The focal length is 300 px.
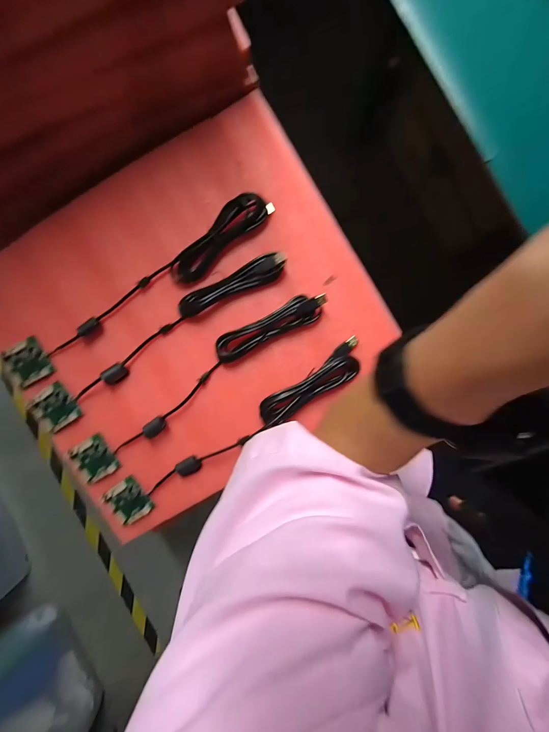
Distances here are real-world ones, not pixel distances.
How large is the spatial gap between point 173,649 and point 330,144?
110.8 cm

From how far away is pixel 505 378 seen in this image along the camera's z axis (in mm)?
110

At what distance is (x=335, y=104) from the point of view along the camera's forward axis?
827 mm

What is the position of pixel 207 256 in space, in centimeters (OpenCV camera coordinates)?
(-8.8, -14.4, 39.1)

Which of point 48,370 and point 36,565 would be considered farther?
point 36,565

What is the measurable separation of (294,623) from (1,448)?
4.138 ft

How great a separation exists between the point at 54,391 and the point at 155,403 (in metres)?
0.140

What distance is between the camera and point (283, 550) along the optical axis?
154 mm

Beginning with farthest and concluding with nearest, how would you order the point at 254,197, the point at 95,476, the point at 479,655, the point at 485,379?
the point at 95,476
the point at 254,197
the point at 479,655
the point at 485,379

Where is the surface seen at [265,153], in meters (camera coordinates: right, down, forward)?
(-0.012, -0.285, 0.401)

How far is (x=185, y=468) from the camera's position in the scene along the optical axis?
0.408 metres

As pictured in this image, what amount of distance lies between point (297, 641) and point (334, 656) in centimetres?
1.7

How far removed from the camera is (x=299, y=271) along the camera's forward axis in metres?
0.409

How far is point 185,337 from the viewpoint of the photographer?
0.408 m

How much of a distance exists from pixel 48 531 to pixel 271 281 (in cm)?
122.4

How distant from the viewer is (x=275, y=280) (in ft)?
1.345

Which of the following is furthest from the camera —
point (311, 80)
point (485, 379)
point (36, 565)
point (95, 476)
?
point (36, 565)

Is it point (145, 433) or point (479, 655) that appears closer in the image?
point (479, 655)

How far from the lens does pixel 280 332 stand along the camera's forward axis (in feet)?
1.359

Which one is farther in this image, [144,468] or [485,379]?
[144,468]

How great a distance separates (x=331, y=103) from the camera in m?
0.830

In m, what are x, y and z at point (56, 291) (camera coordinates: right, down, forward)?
(-0.303, -0.103, 0.416)

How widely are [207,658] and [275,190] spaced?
45.7cm
